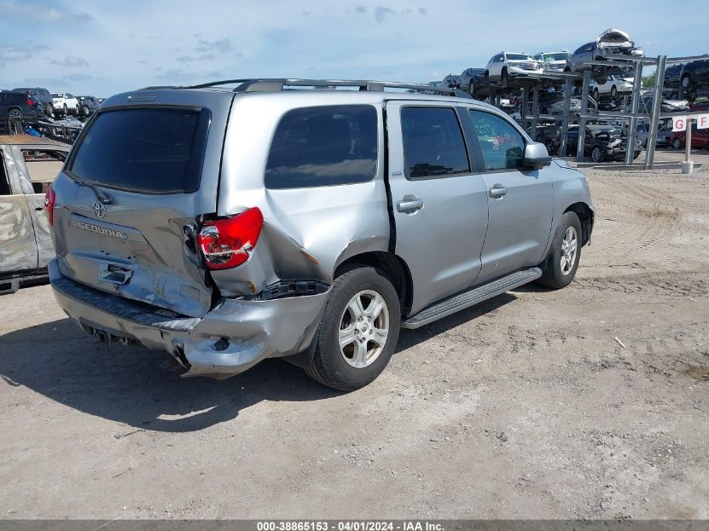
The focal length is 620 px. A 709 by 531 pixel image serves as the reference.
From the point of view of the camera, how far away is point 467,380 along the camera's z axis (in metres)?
4.42

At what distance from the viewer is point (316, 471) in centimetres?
334

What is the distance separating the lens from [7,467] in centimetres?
338

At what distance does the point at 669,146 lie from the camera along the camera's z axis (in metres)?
30.7

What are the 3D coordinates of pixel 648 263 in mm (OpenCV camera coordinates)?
(3656, -21, 7680)

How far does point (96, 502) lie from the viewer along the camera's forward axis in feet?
10.1

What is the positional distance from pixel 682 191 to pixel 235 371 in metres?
13.9

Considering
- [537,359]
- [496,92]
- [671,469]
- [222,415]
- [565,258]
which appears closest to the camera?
[671,469]

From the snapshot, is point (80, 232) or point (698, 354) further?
point (698, 354)

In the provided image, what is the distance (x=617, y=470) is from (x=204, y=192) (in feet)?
8.76

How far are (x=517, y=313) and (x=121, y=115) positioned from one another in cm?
384

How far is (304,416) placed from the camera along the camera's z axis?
3.93 m

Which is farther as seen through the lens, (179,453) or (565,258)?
(565,258)

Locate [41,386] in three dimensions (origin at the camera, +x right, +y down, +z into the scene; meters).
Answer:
(-2.22, 0.86, 4.38)

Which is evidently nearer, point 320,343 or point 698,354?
point 320,343

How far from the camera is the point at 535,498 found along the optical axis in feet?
10.1

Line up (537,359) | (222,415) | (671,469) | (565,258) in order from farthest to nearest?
1. (565,258)
2. (537,359)
3. (222,415)
4. (671,469)

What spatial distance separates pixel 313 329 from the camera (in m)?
3.75

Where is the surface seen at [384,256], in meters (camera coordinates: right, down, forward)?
(0.21, -0.06, 4.26)

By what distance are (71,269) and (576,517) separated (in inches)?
135

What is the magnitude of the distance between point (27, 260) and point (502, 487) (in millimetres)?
5592

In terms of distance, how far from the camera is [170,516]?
9.69 ft

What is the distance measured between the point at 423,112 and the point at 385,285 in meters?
1.41
